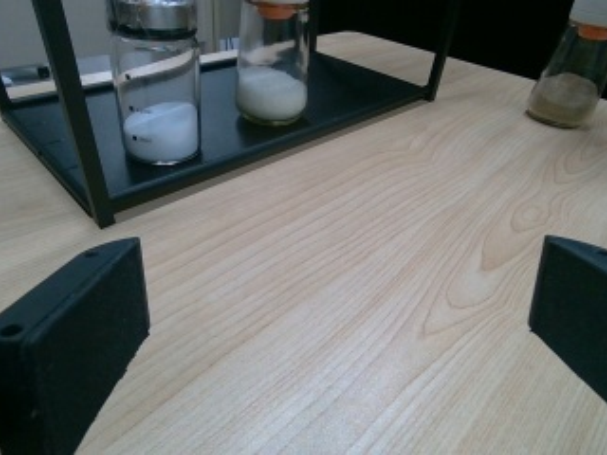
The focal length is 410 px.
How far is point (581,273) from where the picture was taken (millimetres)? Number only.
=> 82
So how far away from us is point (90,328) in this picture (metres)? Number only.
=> 0.070
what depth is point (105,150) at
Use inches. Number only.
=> 12.2
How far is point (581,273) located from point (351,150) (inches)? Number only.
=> 11.4
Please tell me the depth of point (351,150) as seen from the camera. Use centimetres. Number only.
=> 36.1
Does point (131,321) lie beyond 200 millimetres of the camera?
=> no
